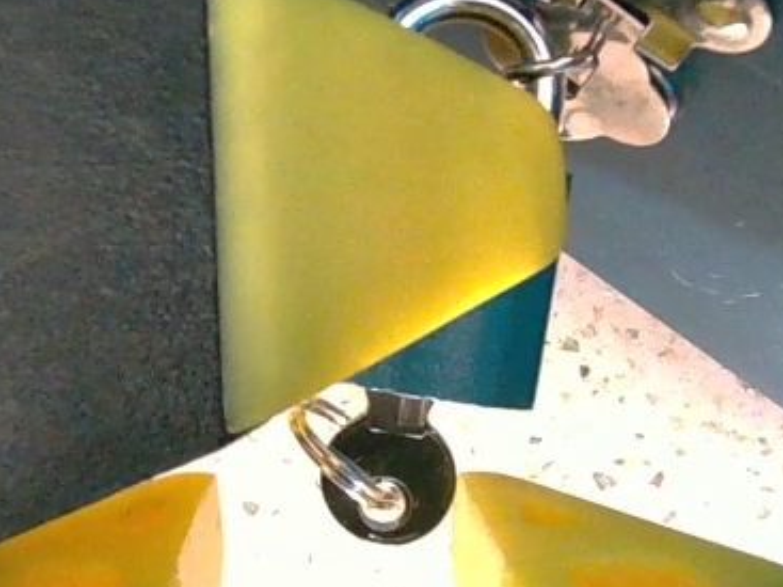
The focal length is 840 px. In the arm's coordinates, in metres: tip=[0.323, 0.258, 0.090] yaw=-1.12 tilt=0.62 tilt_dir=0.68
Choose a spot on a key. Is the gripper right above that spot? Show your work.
Key: pixel (393, 440)
Where the gripper would land: (335, 513)
Gap right in the picture ≈ 0.007 m
Gap up in the picture ≈ 0.009 m
Picture right, in the arm's axes = (cos(yaw), sin(yaw)) = (cos(-1.12), sin(-1.12)) = (0.436, -0.900)
Picture up, in the arm's axes = (-sin(yaw), cos(yaw)) = (0.900, 0.436)
Move = gap right × picture right + gap up × picture up = 0.007 × (0.436, -0.900) + 0.009 × (0.900, 0.436) = (0.011, -0.002) m
Goal = tip + move = (0.323, 0.258) + (0.011, -0.002) = (0.334, 0.256) m
Distance to move = √(0.011² + (-0.002)²) = 0.011 m
Lined up (within 0.02 m)? 0.011 < 0.02, so yes
